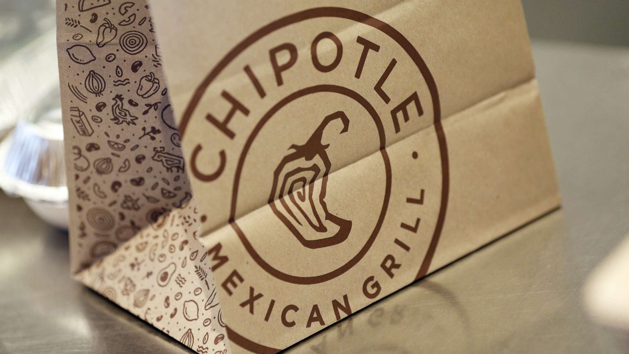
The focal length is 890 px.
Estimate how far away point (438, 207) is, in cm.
56.2
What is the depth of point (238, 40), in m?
0.475
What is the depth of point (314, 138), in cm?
50.9
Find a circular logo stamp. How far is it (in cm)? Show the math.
Position in the image: (316, 171)
Edge pixels: (285, 345), (343, 10)
Size in pixels = √((343 − 285)² + (345 − 10)²) = 340 px
True size ≈ 19.5 cm
Depth = focal length × true size / size in pixels = 890 × 19.5 / 340 = 51.0 cm
